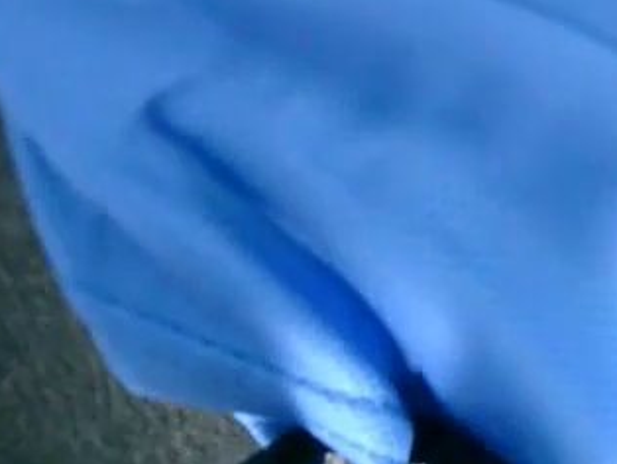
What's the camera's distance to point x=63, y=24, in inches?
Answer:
3.8 in
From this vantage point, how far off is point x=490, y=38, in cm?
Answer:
9.0 cm
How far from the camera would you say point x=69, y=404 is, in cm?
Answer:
13.3 cm
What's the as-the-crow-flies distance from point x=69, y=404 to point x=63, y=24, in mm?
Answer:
59 mm
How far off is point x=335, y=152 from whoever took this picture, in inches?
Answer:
3.9 in
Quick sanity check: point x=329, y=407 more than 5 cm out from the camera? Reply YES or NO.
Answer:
YES
